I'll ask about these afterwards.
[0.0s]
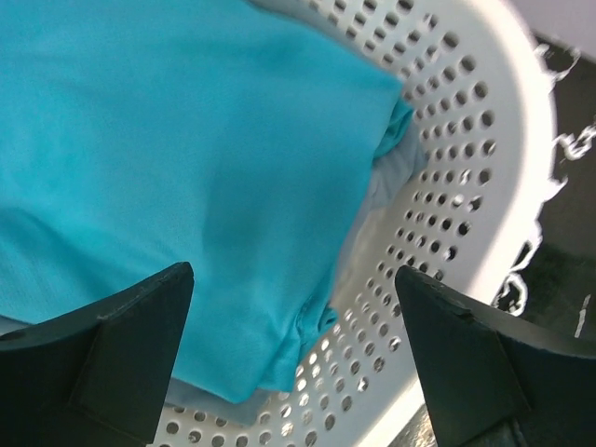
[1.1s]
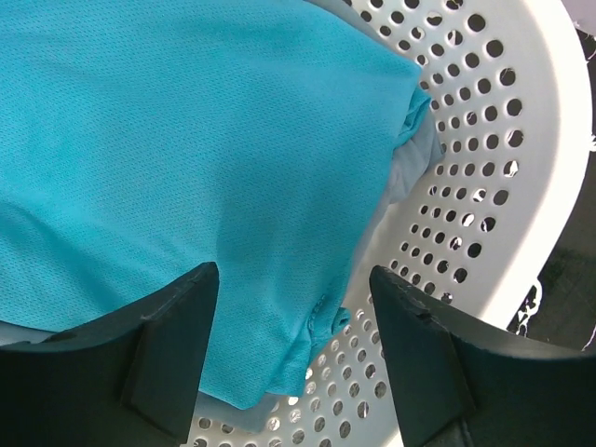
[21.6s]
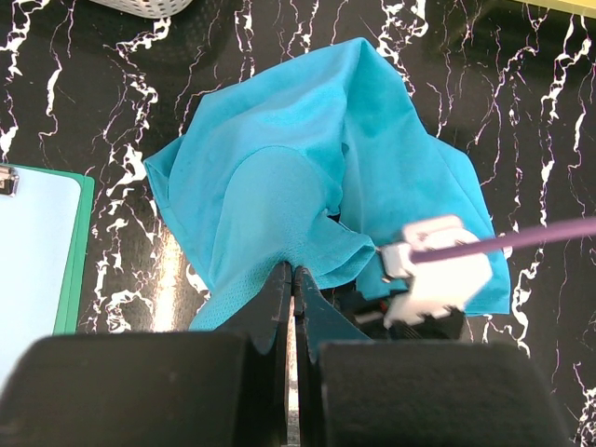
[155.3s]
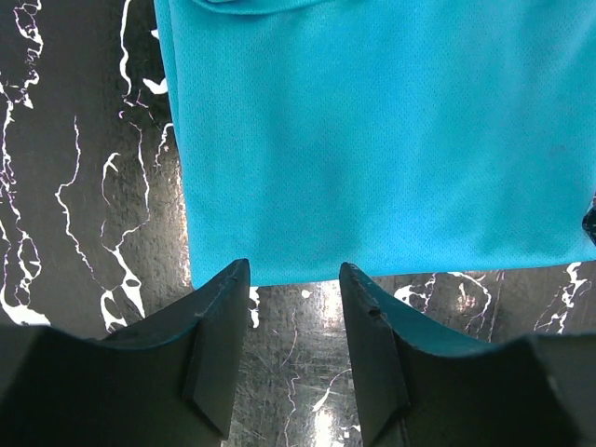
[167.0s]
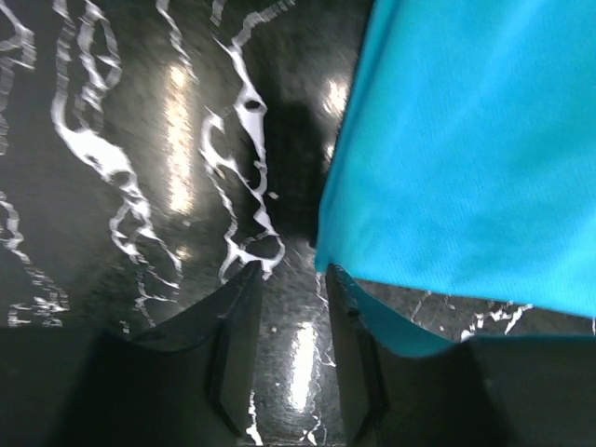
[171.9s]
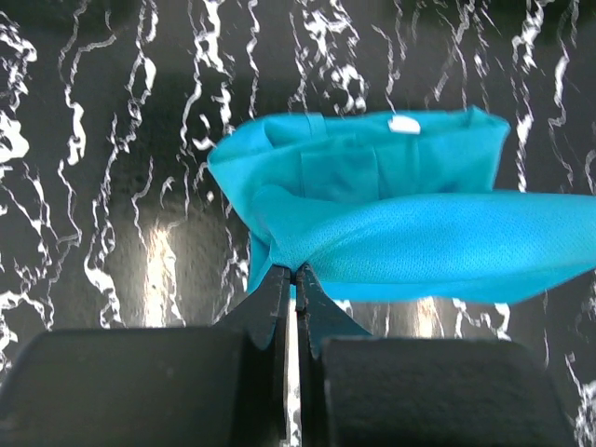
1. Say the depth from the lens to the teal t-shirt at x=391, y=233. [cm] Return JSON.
{"value_cm": 15.8}
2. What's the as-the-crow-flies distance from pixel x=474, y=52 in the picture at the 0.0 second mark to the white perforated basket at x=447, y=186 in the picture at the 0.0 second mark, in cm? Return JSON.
{"value_cm": 5.8}
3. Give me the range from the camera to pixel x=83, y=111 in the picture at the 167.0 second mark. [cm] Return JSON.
{"value_cm": 13.5}
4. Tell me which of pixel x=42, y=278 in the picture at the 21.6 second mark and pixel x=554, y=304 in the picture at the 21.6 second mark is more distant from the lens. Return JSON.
{"value": "pixel x=554, y=304 in the picture at the 21.6 second mark"}
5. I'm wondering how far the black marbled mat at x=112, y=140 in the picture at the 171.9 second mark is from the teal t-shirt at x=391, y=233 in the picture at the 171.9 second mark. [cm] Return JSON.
{"value_cm": 27.3}
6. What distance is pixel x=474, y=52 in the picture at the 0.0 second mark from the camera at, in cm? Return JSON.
{"value_cm": 13.8}
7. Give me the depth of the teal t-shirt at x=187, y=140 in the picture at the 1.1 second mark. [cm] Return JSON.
{"value_cm": 15.5}
